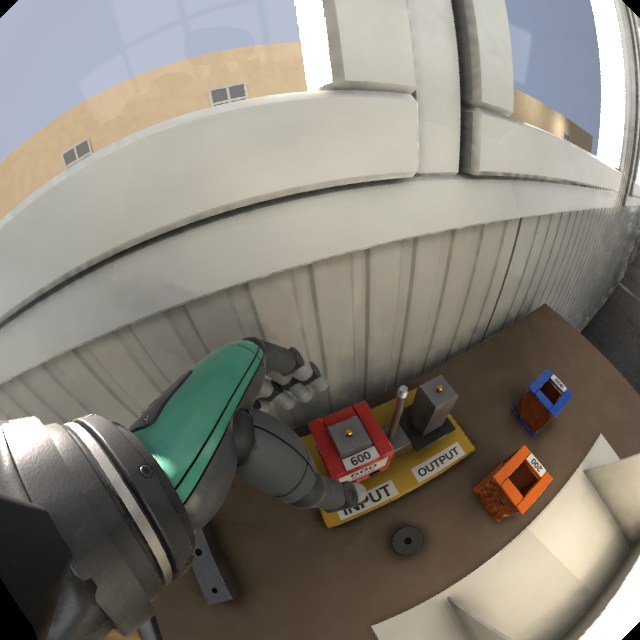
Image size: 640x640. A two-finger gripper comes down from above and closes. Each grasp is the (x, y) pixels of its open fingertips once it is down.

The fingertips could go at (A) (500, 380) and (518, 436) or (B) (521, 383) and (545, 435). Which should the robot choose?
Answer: B

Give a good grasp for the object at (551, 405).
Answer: [[523, 385], [560, 420]]

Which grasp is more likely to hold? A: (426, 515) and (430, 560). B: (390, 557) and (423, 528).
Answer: B

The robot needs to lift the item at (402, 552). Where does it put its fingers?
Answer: [[404, 518], [406, 564]]

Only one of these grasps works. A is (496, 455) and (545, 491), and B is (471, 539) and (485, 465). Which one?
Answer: A

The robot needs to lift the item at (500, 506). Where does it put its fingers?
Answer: [[509, 451], [509, 523]]

